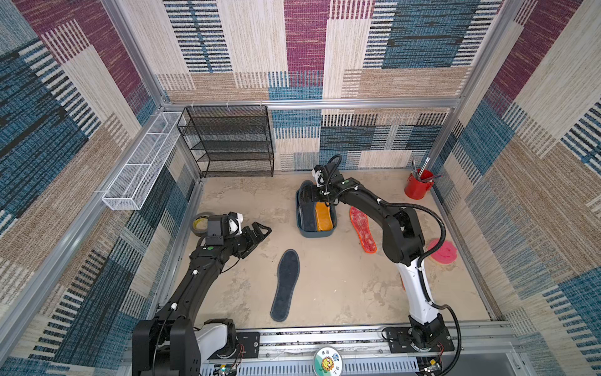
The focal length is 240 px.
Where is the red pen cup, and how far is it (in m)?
(418, 184), 1.050 m
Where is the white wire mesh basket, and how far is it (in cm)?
(132, 185), 73.0 cm
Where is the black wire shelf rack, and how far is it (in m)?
(223, 139), 1.105 m
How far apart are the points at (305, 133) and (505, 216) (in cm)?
81.1
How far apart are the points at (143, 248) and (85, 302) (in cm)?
24.1
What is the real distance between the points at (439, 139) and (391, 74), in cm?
39.9
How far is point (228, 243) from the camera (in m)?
0.70
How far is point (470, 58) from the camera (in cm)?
85.3
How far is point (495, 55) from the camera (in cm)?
81.1
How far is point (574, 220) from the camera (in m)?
0.58
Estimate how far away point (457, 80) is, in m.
0.91
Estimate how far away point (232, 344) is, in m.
0.67
